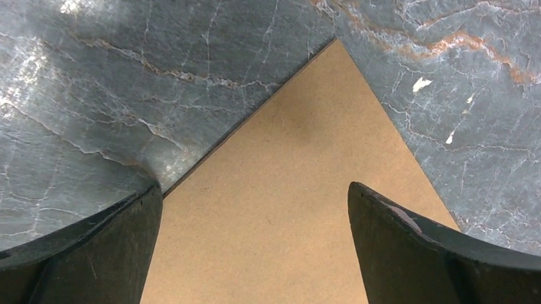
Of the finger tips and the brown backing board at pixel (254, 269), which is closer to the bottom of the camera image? the brown backing board at pixel (254, 269)
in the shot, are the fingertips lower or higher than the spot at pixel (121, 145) lower
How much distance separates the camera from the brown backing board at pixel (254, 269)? 0.194 metres
